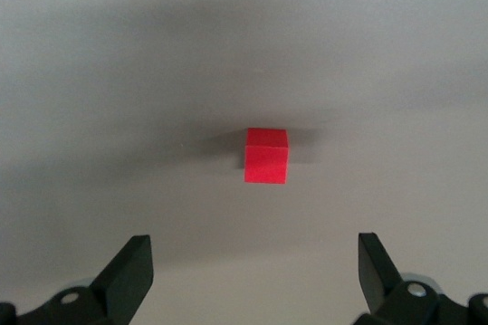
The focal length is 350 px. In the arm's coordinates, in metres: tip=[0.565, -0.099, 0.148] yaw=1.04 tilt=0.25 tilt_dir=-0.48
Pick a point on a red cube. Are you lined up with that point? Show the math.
Red cube: at (268, 145)
Going straight down, the gripper lands at: (262, 118)
Error right in the picture ≈ 0.005 m
Error up in the picture ≈ -0.012 m
Picture right, in the arm's axes = (cos(yaw), sin(yaw)) = (cos(1.04), sin(1.04)) = (0.506, 0.862)
Picture up, in the arm's axes = (-sin(yaw), cos(yaw)) = (-0.862, 0.506)
Move = error right × picture right + error up × picture up = 0.005 × (0.506, 0.862) + (-0.012) × (-0.862, 0.506) = (0.013, -0.002) m
Goal = tip + move = (0.565, -0.099) + (0.013, -0.002) = (0.578, -0.101) m
Distance to move = √(0.013² + (-0.002)²) = 0.013 m
Lined up (within 0.02 m)? 0.013 < 0.02, so yes
